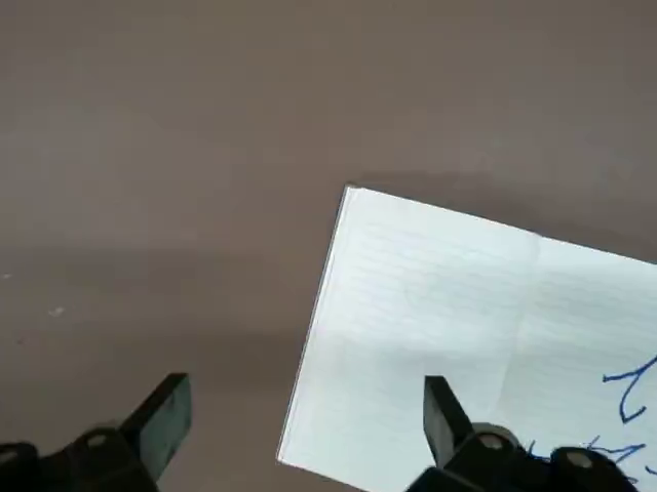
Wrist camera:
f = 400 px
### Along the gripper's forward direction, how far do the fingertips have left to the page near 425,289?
12.5 cm

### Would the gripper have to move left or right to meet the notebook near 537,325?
right

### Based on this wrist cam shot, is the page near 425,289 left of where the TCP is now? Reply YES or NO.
NO

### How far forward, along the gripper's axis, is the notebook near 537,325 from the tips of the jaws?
12.3 cm

